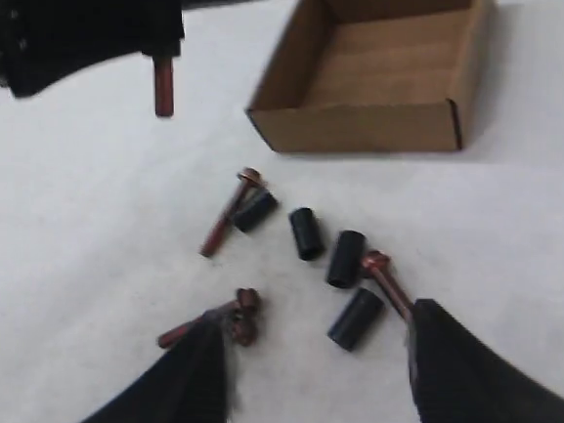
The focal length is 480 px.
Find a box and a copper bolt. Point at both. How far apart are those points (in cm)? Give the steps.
Box: at (373, 72), depth ≈ 38.0 cm
Copper bolt: at (162, 64), depth ≈ 24.0 cm
Difference in the image plane ≈ 12.7 cm
Depth difference = 38.0 − 24.0 = 14.0 cm
Distance = √(difference in the image plane² + depth difference²) = √(12.7² + 14.0²) = 18.9 cm
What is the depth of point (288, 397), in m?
0.269
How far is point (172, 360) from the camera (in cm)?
9.5
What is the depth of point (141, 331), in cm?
32.5
